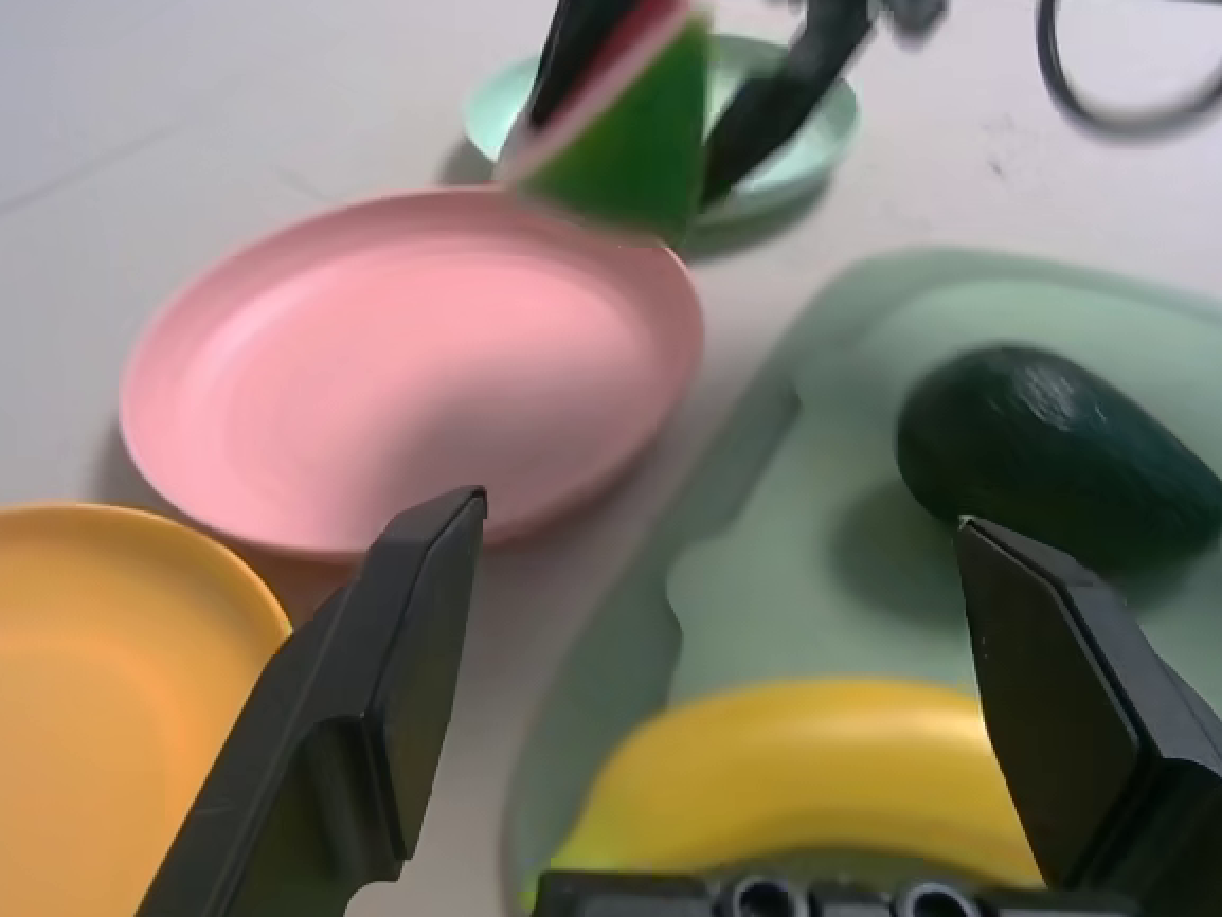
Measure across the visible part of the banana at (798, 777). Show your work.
Physical span ≈ 3.6 cm
Edge pixels: (796, 850), (802, 683)
Span in pixels = √((802 − 796)² + (850 − 683)²) = 167 px
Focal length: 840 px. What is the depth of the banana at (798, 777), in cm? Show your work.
Depth = focal length × physical span ÷ span in pixels = 840 × 3.6 ÷ 167 = 18.1 cm
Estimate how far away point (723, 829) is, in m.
0.17
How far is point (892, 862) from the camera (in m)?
0.19
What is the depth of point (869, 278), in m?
0.35
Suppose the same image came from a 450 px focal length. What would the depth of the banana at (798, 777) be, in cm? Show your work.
Depth = focal length × physical span ÷ span in pixels = 450 × 3.6 ÷ 167 = 9.7 cm
